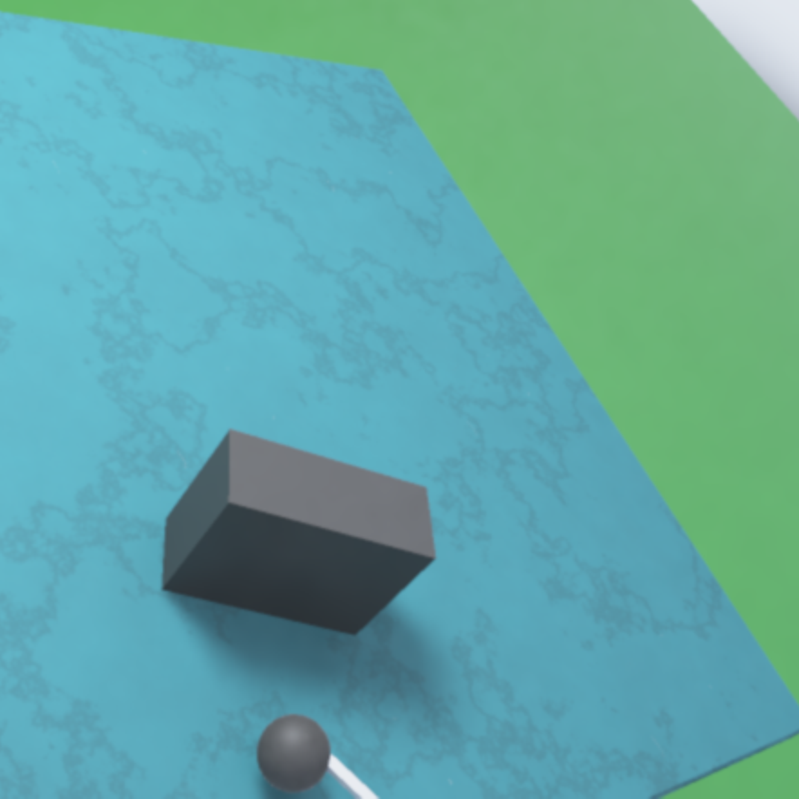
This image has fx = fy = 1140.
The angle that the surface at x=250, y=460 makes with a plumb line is 90 degrees.
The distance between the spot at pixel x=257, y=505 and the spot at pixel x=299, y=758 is 16.1 cm.
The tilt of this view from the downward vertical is 52 degrees.
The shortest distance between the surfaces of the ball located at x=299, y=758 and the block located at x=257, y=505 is 9.0 cm.
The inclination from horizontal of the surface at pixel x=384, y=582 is 90 degrees.
